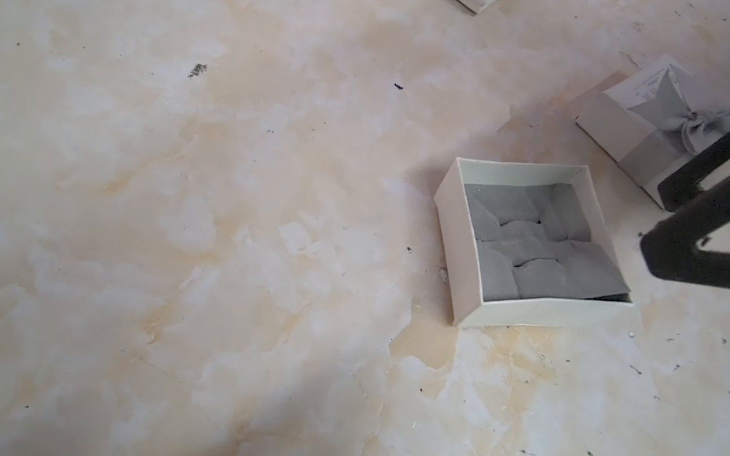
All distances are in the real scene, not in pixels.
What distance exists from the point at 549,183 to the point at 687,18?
264 millimetres

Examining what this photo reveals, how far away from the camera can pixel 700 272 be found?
14.5 cm

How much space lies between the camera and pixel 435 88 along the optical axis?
0.276 meters

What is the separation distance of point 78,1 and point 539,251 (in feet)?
0.978

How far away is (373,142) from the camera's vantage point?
0.802ft

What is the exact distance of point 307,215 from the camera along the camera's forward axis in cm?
21.3

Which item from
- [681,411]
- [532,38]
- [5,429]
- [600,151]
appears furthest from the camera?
[532,38]

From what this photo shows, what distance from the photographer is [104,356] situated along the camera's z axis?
161mm

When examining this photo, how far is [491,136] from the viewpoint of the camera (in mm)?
266

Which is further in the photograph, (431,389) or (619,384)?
(619,384)

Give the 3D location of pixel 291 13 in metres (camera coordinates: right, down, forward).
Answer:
(-0.050, -0.132, 0.282)

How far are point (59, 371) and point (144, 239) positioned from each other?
63 mm

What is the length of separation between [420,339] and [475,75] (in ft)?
0.585

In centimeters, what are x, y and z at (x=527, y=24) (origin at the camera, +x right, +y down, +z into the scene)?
(11.8, -13.9, 32.7)

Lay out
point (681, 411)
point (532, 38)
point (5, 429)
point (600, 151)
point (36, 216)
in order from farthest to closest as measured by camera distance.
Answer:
point (532, 38)
point (600, 151)
point (681, 411)
point (36, 216)
point (5, 429)

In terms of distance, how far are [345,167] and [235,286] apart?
0.288 feet

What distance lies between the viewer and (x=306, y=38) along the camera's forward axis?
0.274 m

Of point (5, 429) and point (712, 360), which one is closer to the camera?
point (5, 429)

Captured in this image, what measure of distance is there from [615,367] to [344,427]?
5.47 inches

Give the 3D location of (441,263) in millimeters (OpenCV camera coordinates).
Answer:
(39, 18, 216)

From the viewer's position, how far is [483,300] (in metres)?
0.185

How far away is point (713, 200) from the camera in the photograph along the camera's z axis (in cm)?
13.9

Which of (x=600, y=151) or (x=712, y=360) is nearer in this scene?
(x=712, y=360)
